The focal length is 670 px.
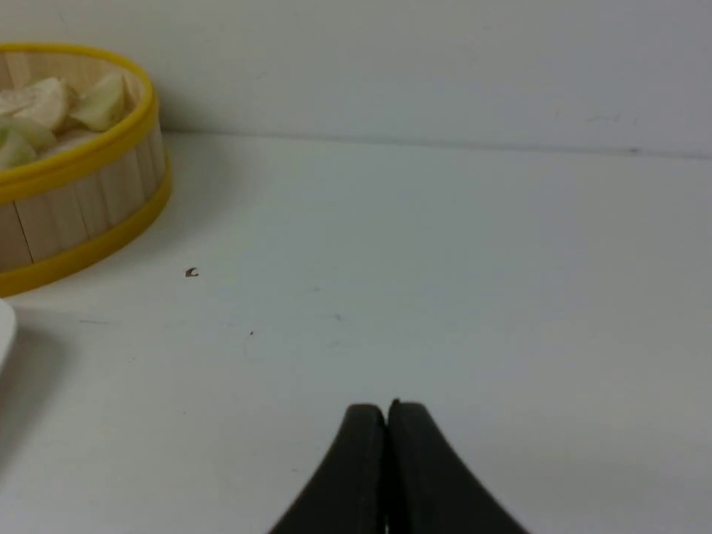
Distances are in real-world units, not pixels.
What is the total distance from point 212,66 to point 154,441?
1.135ft

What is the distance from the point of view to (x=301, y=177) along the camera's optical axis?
0.523 metres

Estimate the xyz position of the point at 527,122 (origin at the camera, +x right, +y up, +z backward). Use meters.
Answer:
(0.139, 0.117, -0.552)

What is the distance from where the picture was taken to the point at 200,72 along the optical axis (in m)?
0.557

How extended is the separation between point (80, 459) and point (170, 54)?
361 mm

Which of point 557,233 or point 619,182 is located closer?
point 557,233

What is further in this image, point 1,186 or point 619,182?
point 619,182

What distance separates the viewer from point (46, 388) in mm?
335

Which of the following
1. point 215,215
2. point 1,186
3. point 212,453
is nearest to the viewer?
point 212,453

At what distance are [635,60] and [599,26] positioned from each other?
0.040 m

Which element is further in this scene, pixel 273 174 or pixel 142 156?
pixel 273 174

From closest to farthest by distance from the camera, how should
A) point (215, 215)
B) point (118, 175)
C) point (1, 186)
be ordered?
point (1, 186), point (118, 175), point (215, 215)

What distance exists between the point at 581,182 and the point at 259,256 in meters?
0.257

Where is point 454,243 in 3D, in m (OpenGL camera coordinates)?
(0.065, 0.016, -0.446)

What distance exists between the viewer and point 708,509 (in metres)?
0.278

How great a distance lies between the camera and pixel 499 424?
1.032 ft

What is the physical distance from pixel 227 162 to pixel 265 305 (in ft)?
0.630

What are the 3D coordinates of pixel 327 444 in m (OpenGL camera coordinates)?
(-0.013, -0.080, -0.304)

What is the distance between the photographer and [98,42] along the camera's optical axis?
0.552 m

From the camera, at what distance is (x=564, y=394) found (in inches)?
13.07

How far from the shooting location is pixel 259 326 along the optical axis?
37.5cm

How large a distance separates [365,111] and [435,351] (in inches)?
10.63

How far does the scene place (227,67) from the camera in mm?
552
